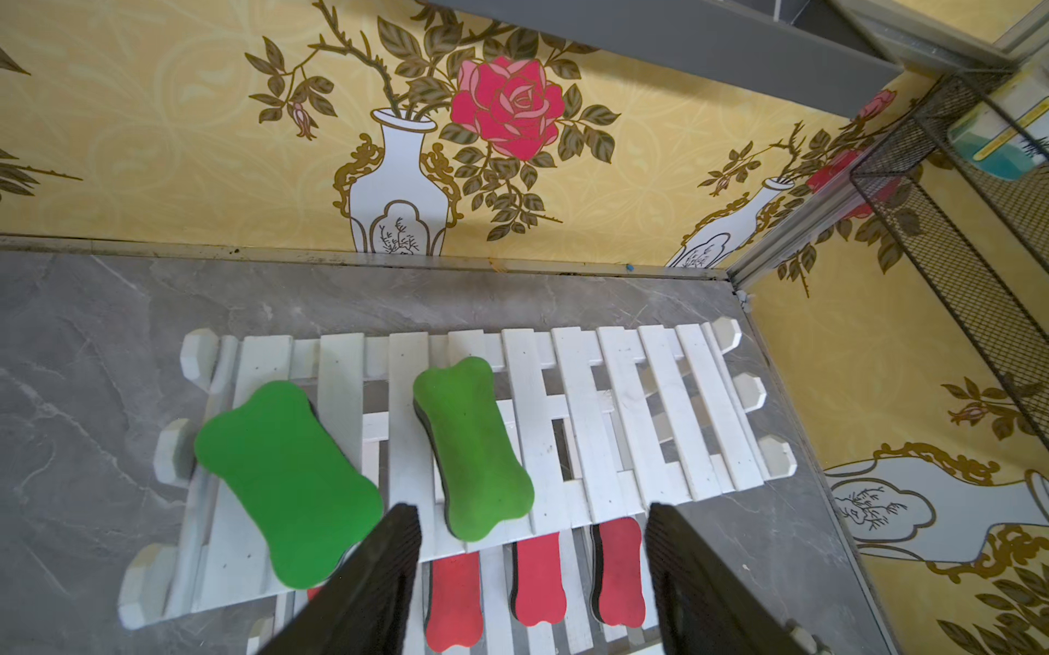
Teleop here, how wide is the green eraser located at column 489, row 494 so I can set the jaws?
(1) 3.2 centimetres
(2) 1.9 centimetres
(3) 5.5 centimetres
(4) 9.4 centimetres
1

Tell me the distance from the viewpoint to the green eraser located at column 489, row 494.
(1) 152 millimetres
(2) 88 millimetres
1

